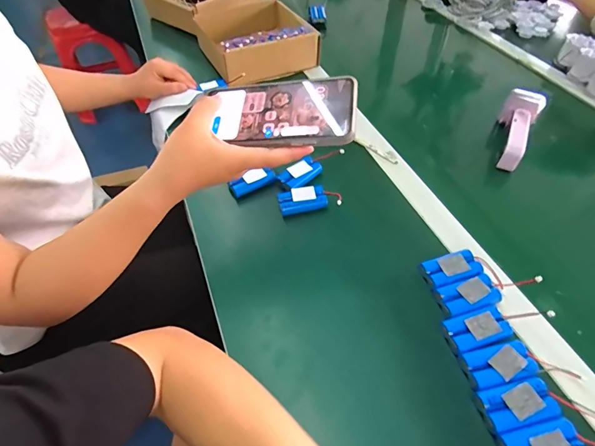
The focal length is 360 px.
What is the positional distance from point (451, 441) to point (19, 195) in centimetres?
54.4

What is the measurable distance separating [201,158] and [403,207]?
0.29m

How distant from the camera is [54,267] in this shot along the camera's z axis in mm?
365

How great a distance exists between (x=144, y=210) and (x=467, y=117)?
127.8 centimetres

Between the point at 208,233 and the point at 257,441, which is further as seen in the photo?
the point at 208,233

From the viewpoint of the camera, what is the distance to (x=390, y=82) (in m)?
1.32

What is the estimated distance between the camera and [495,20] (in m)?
0.91

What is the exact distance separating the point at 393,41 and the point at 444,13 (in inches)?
10.45

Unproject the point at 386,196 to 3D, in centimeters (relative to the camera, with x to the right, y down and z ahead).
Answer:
(12.9, -3.8, 52.7)

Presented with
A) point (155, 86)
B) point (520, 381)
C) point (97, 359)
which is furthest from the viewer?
point (155, 86)

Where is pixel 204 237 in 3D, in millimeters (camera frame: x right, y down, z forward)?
(-130, 20, 506)

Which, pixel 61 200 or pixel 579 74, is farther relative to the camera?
pixel 579 74

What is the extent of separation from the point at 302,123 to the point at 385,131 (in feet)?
3.86

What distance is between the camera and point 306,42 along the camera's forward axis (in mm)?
723

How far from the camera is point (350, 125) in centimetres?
34.3

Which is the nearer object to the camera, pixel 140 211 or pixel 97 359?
pixel 97 359

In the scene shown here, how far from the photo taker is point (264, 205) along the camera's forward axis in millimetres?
537

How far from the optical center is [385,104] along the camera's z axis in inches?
54.29

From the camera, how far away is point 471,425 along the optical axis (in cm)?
35.6

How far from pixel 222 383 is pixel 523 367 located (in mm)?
290

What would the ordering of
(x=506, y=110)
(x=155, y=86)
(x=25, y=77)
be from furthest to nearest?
(x=155, y=86), (x=506, y=110), (x=25, y=77)

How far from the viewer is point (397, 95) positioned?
132.5 centimetres

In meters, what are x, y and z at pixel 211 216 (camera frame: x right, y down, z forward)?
(-0.123, -0.009, 0.519)
